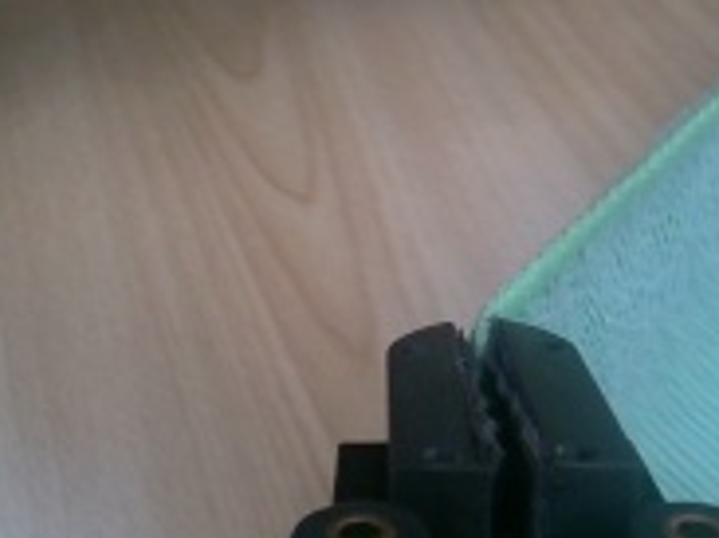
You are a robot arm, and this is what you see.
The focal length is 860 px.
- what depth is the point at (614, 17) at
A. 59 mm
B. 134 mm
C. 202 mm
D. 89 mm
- C.
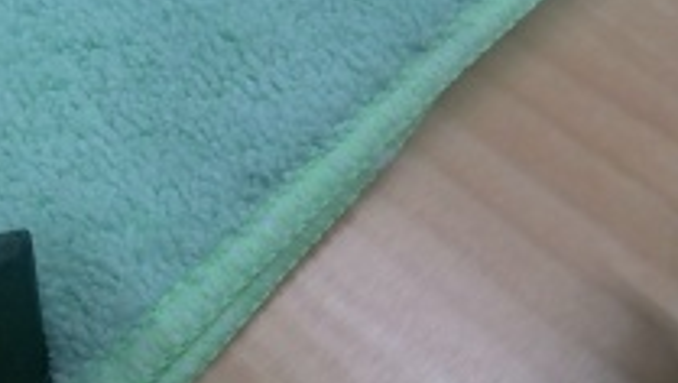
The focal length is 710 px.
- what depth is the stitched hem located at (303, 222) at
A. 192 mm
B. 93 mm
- B.
